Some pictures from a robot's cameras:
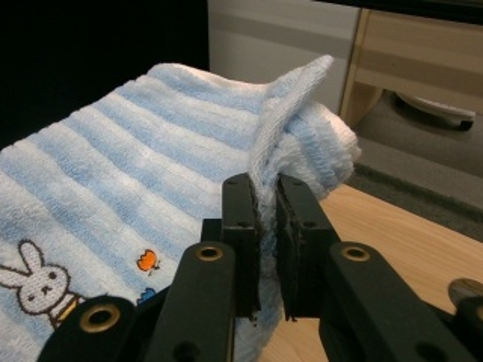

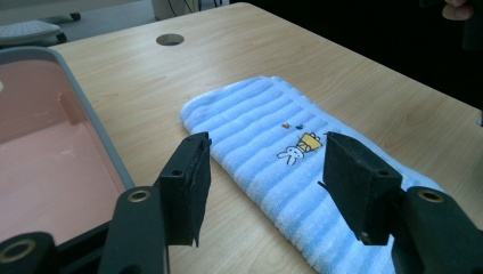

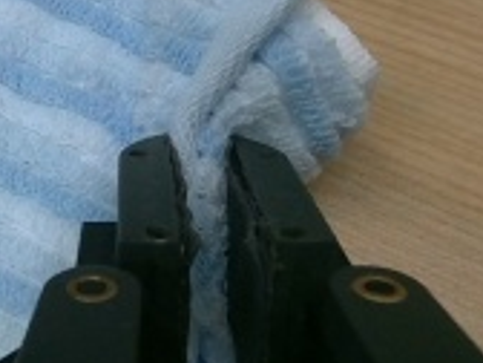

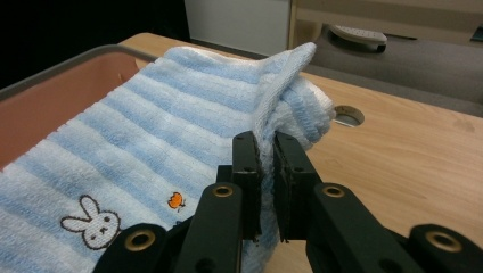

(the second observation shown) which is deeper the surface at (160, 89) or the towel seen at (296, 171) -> The surface at (160, 89).
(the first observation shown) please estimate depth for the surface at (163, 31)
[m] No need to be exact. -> 1.3 metres.
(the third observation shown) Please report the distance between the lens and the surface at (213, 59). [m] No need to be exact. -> 0.1 metres.
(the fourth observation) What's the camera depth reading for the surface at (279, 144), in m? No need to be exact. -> 0.1 metres.
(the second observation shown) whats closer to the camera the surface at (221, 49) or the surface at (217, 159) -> The surface at (217, 159).
